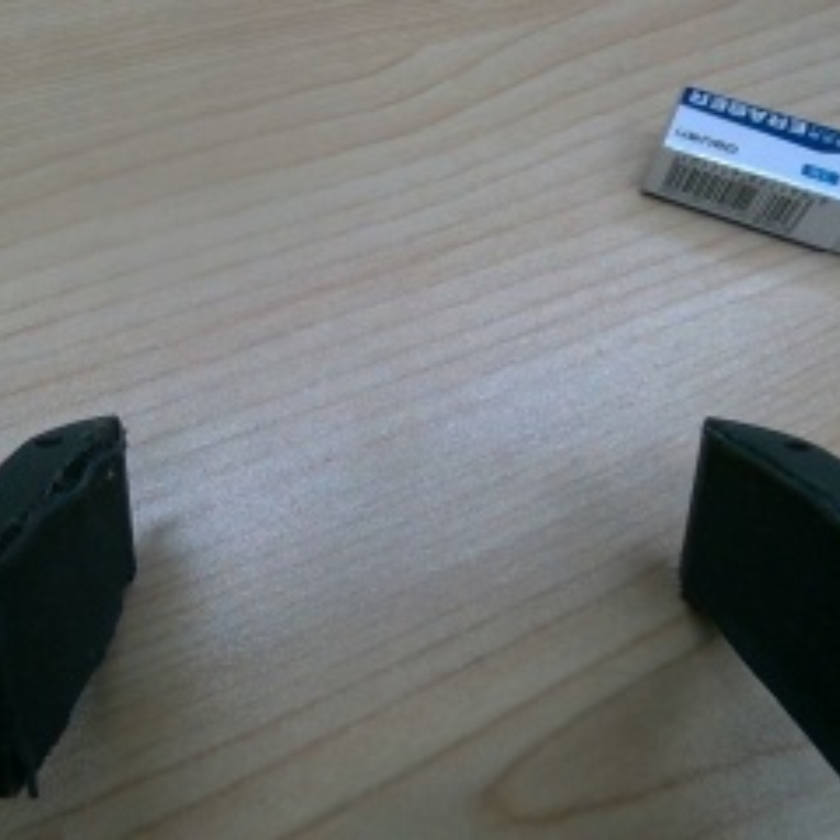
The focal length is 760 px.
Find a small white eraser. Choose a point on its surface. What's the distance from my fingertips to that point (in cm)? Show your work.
Where the fingertips would meet: pixel (397, 470), depth ≈ 11.4 cm
Small white eraser: pixel (799, 180), depth ≈ 12.3 cm
Ahead = object depth - fingertip depth = 12.3 - 11.4 = 0.9 cm
Right of the fingertips ≈ 6.7 cm
Down from the fingertips ≈ -4.7 cm
Distance = √(ahead² + right² + down²) = √(0.9² + 6.7² + (-4.7)²) = 8.2 cm
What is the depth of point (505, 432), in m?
0.114
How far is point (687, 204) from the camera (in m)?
0.136
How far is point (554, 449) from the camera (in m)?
0.113
